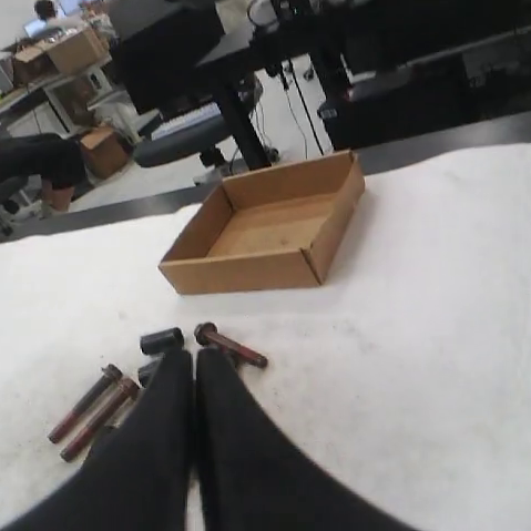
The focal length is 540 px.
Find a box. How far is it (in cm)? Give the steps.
Pixel: (268, 231)
Endpoints: (167, 254), (351, 214)
Size in pixels = sqrt((351 - 167)^2 + (254 - 214)^2) = 188 px
Real size ≈ 17.6 cm
Depth = focal length * real size / size in pixels = 540 * 17.6 / 188 = 50.6 cm
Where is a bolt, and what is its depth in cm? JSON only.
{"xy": [206, 332], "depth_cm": 43.7}
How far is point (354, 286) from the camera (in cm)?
41.8
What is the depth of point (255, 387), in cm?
37.7
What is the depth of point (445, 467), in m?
0.272
